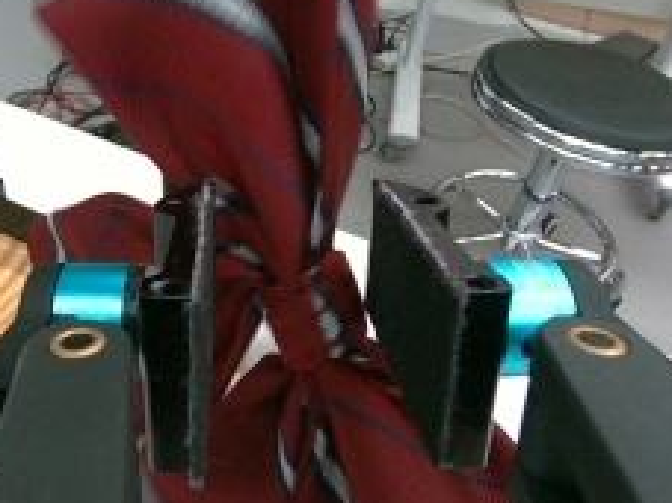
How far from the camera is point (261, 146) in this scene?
93mm

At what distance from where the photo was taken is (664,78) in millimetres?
1018

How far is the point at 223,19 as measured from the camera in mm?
86

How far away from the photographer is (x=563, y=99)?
91.9 cm

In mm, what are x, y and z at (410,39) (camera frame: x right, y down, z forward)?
(184, -544, 1674)

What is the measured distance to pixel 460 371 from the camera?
0.08m

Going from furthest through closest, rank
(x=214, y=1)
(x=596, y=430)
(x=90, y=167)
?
(x=90, y=167) → (x=214, y=1) → (x=596, y=430)

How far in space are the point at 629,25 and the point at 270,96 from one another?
95.50 inches

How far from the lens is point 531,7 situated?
225.1 cm

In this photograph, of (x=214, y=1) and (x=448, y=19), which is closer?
(x=214, y=1)

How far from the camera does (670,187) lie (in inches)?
61.81

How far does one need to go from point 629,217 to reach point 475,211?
0.41 metres

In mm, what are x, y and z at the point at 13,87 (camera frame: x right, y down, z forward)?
(-820, -419, 1514)

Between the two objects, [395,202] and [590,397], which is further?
[395,202]

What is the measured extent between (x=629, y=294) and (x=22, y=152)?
1.29m

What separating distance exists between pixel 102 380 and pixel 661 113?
39.57 inches

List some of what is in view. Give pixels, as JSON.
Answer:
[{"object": "dark red striped tie", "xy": [253, 51]}]

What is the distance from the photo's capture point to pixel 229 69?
0.09 m
